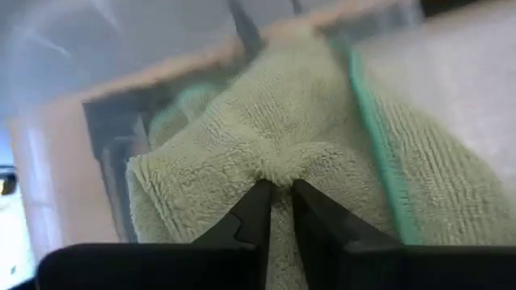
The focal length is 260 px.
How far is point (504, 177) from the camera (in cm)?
23.7
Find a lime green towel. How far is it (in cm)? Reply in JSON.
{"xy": [296, 123], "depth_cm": 12.3}
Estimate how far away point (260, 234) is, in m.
0.063
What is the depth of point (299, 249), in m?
0.092
